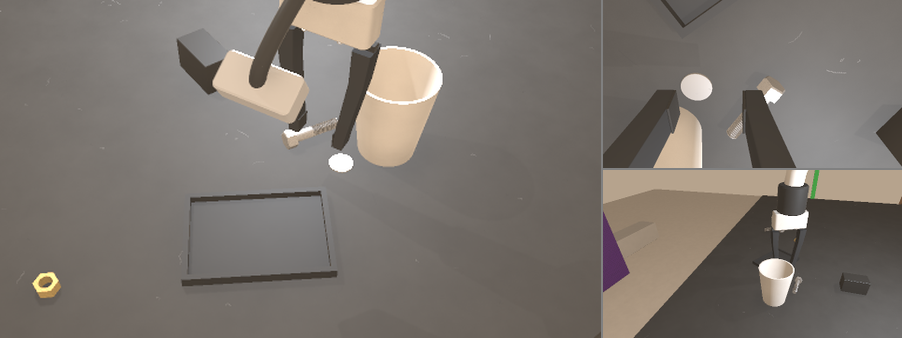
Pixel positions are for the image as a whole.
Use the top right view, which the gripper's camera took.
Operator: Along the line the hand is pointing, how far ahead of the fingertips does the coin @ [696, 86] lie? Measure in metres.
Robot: roughly 0.050 metres
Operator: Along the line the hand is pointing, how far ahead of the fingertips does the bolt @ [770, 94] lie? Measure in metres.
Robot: roughly 0.035 metres
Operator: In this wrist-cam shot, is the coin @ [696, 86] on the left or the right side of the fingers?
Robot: left
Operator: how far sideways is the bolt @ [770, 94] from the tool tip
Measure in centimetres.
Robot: 4.0 centimetres to the right
